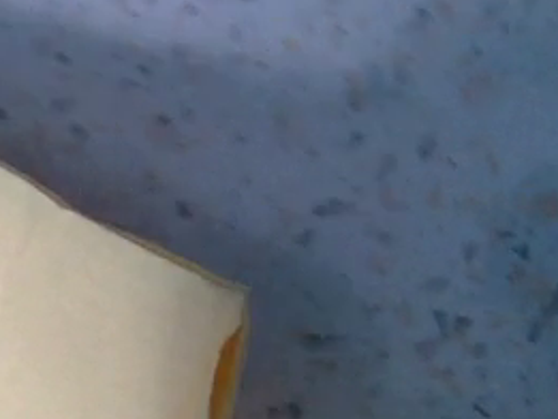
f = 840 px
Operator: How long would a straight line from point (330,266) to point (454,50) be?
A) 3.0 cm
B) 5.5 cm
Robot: A
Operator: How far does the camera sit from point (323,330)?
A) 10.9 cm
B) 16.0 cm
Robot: A
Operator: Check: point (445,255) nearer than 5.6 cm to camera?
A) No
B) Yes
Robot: A
